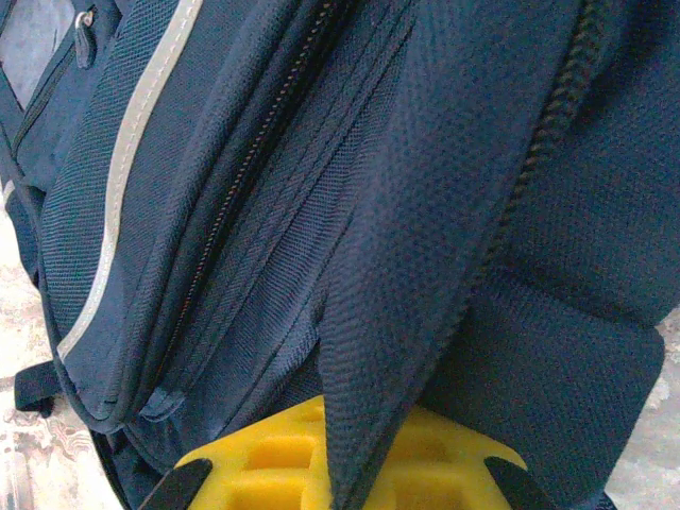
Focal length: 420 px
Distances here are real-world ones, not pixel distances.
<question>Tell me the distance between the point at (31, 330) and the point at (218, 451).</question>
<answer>37.3 centimetres</answer>
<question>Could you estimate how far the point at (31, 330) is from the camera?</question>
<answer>34.7 centimetres</answer>
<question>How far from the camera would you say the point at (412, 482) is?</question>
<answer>5.9 centimetres</answer>
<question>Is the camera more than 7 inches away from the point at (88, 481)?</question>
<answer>Yep</answer>
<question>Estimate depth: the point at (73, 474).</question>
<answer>28.7 centimetres</answer>
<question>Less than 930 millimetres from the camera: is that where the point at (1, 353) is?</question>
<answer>Yep</answer>
